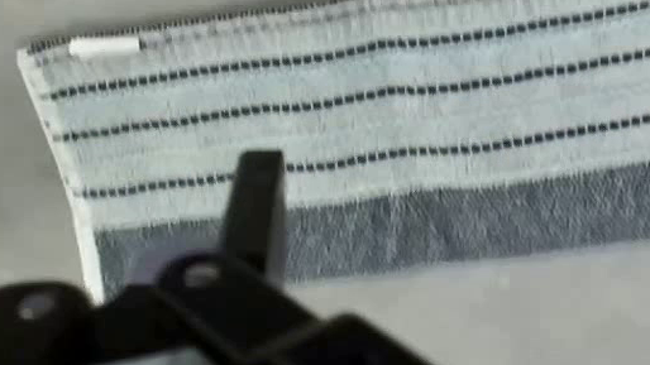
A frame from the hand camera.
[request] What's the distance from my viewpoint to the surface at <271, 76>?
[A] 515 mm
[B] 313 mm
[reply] A
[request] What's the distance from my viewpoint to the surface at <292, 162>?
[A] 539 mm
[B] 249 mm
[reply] A
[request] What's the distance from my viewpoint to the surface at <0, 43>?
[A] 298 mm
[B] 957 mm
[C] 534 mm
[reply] C
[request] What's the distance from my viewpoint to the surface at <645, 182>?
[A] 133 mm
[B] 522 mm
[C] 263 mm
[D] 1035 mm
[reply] B
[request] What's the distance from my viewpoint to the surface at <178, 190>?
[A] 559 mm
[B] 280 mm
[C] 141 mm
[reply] A
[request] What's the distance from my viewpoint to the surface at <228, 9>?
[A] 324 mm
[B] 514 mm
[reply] B
